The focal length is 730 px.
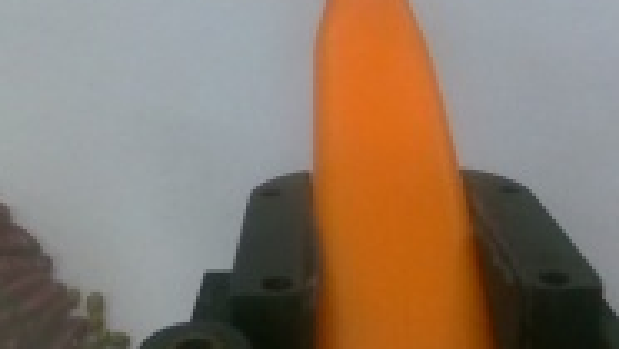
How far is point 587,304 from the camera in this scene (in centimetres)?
7.4

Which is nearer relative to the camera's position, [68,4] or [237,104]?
[237,104]

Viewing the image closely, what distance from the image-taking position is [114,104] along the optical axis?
254 mm

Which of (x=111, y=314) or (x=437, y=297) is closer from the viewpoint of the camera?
(x=437, y=297)

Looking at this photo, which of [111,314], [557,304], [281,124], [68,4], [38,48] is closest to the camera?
[557,304]

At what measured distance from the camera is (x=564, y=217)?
0.21 metres

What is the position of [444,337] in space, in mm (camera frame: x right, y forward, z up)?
(15, 79, -18)

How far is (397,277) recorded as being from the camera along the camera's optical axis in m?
0.09

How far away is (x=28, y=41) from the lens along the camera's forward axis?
0.29 m

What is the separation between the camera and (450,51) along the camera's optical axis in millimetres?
271

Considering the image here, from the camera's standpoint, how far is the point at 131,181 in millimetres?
224

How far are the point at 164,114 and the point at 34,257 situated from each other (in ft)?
0.23

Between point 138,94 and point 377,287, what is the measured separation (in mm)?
192

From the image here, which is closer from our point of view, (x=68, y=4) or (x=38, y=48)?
(x=38, y=48)

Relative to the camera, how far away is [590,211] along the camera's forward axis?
20.8 centimetres

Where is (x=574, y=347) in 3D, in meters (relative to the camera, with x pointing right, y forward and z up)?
(0.028, 0.075, -0.018)

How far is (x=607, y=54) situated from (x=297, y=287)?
8.92 inches

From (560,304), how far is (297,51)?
21.1 cm

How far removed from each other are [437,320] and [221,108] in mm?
180

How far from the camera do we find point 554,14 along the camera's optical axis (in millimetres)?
288

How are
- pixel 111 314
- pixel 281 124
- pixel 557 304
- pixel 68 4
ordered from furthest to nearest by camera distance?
1. pixel 68 4
2. pixel 281 124
3. pixel 111 314
4. pixel 557 304

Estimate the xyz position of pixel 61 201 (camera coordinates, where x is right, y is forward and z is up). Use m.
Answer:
(-0.075, 0.219, -0.008)

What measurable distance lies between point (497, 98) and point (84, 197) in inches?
5.52
